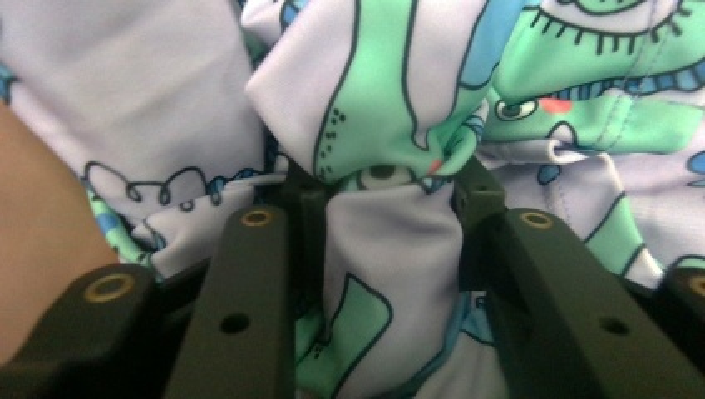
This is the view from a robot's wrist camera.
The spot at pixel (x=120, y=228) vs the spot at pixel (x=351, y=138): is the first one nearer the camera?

No.

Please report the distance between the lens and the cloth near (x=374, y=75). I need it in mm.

77mm.

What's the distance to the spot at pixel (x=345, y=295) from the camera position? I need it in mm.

88mm.

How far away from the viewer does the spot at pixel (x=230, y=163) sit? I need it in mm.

104mm.

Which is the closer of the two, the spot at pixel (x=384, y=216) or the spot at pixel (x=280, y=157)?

The spot at pixel (x=384, y=216).

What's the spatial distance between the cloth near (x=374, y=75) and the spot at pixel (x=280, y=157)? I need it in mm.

42mm.

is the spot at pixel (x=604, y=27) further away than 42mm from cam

Yes.

